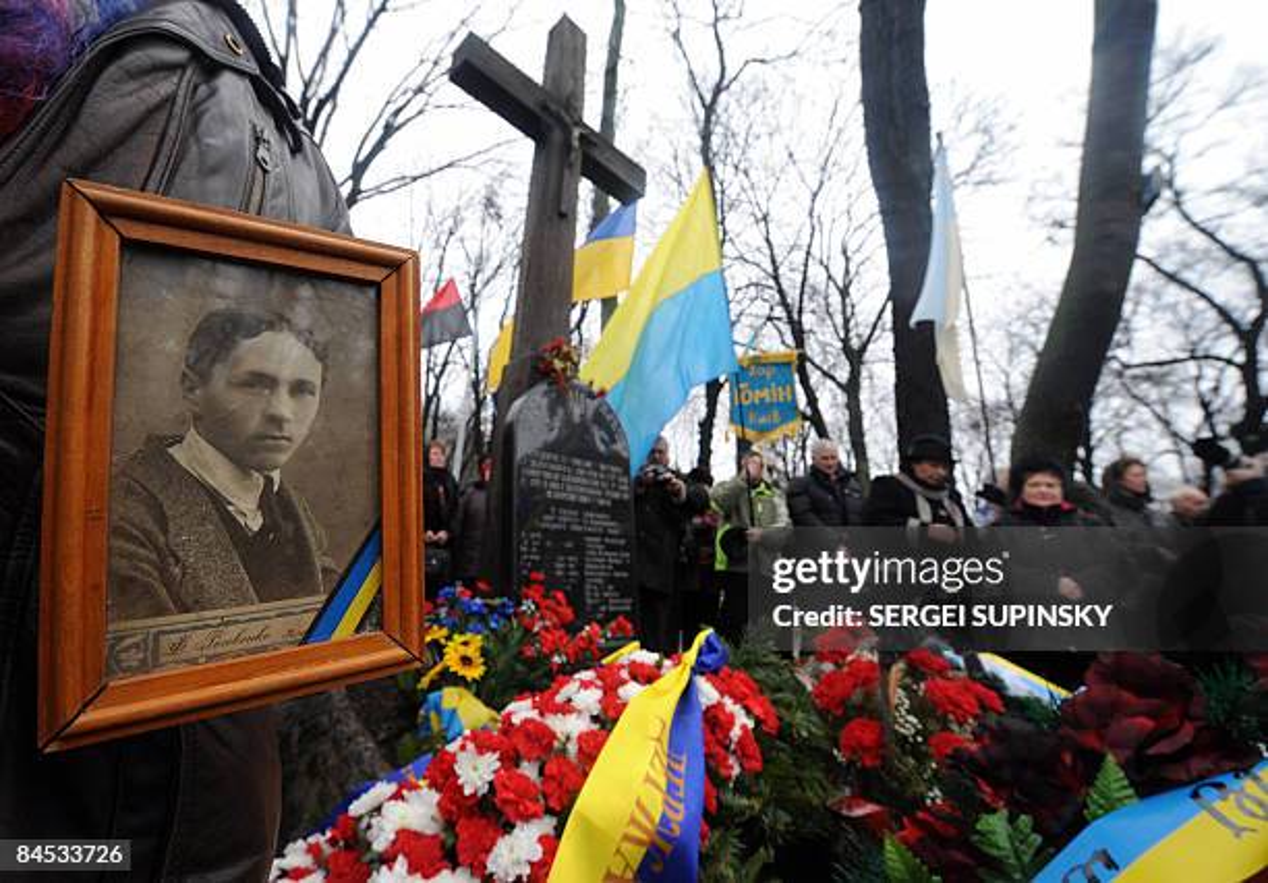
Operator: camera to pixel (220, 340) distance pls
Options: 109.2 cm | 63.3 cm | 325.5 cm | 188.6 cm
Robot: 63.3 cm
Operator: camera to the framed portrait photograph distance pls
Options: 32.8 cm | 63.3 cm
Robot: 63.3 cm
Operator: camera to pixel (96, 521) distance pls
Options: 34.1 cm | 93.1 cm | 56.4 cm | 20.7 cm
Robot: 56.4 cm
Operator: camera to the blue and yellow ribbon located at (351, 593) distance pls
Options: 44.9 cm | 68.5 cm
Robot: 68.5 cm
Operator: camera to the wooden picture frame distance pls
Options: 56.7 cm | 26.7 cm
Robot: 56.7 cm
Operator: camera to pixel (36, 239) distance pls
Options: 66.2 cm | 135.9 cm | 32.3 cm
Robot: 66.2 cm
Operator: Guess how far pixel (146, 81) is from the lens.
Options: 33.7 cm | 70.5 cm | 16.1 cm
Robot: 70.5 cm
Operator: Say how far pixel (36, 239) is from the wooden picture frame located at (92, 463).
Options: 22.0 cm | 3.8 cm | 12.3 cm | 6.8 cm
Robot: 22.0 cm
